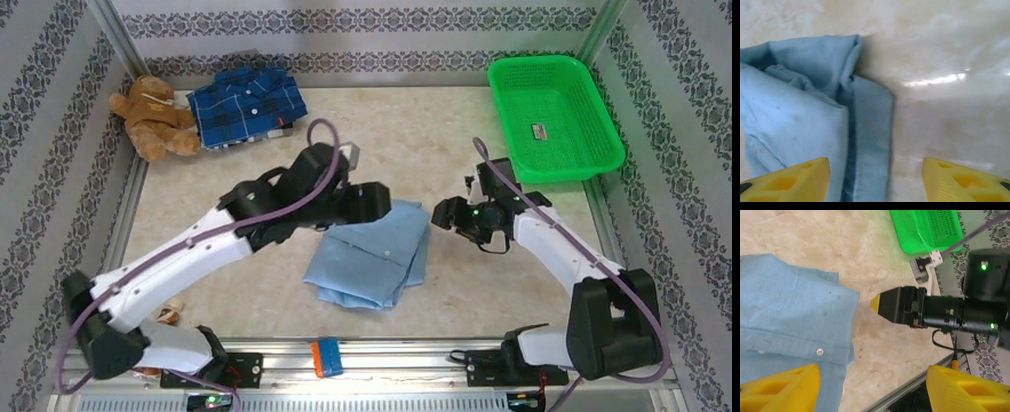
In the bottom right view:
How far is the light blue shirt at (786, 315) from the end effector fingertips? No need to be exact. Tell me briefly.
Roughly 9 inches.
